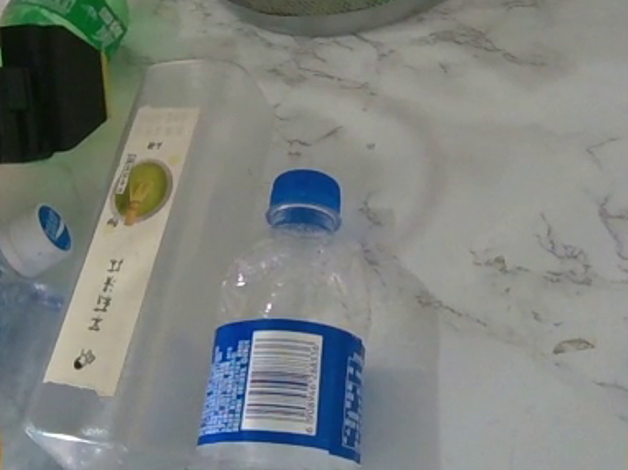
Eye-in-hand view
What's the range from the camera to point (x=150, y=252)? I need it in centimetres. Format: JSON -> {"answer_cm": 25.4}
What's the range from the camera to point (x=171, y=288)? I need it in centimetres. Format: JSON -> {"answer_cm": 25.3}
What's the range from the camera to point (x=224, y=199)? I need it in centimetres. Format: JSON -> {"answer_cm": 27.8}
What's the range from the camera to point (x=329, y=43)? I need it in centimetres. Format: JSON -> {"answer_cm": 34.5}
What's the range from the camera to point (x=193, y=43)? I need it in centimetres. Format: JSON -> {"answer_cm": 37.9}
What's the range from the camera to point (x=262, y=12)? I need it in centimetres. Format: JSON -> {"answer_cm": 34.0}
